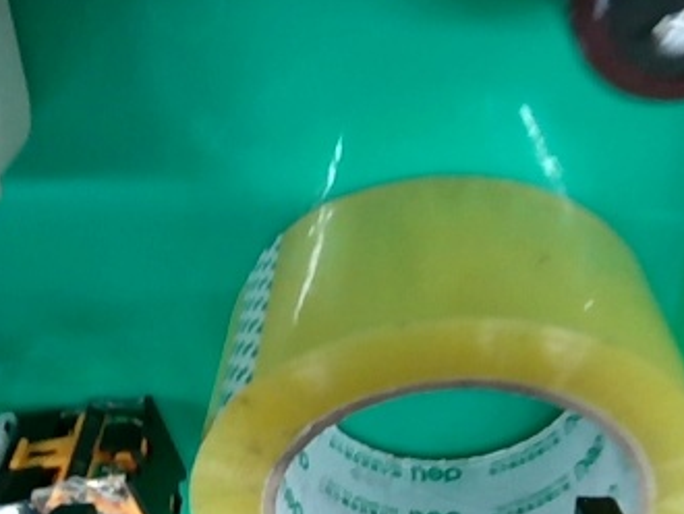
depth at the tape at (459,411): 217 mm
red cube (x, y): not in view
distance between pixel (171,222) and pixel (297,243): 31 mm
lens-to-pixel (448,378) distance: 143 mm
